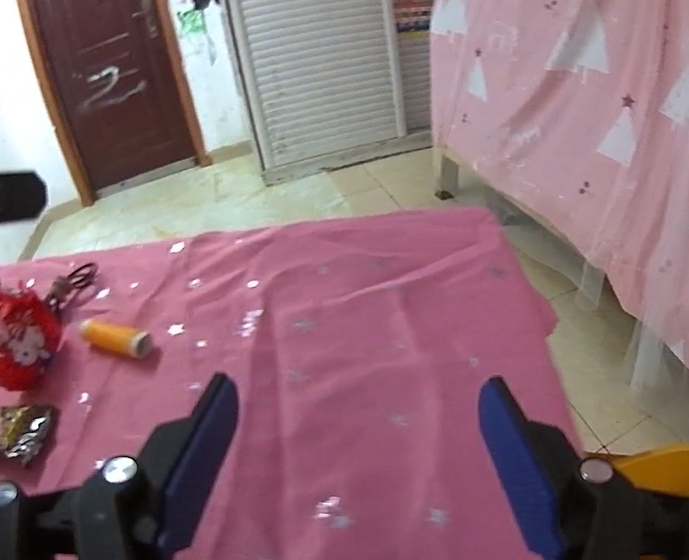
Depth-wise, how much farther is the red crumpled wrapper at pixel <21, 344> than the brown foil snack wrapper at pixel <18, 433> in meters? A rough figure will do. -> Close to 0.04 meters.
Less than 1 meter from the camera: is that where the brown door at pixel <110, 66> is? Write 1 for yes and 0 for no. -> 0
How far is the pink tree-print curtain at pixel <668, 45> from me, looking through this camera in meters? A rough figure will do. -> It's about 0.66 meters away.
